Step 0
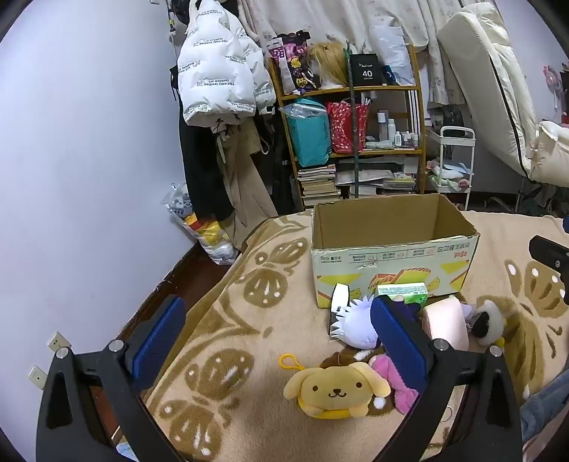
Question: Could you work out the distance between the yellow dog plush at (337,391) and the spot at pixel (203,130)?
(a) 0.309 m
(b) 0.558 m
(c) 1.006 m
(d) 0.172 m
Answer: c

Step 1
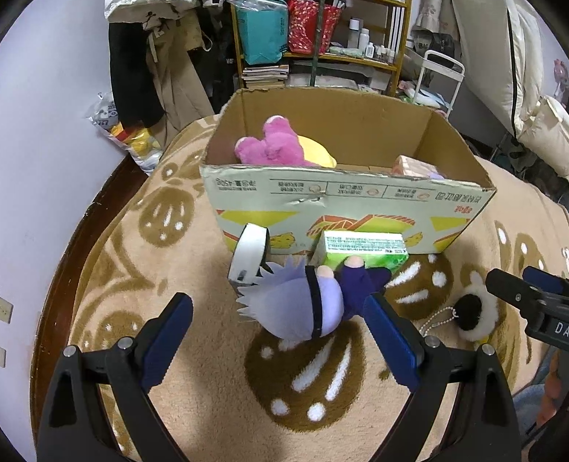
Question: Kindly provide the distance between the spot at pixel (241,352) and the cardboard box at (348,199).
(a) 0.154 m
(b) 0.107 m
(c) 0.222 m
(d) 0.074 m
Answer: a

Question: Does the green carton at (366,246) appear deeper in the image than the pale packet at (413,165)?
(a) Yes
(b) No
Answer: b

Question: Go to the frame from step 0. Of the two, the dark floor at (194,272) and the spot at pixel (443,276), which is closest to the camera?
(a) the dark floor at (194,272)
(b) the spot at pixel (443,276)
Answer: b

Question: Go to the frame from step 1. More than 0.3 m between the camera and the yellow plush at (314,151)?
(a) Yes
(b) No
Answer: b

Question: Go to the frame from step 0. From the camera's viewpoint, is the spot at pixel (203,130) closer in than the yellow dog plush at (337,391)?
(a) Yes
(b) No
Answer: b

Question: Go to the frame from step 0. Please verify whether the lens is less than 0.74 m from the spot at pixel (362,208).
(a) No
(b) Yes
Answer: b

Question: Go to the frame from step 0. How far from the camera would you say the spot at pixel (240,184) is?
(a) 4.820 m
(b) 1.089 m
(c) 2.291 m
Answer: b

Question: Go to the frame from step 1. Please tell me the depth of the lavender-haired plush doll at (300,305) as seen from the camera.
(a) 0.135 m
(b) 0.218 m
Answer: a

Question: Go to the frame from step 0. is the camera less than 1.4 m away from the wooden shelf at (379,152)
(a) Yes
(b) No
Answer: a

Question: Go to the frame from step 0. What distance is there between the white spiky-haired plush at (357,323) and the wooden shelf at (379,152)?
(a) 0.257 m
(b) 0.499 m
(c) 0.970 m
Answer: c

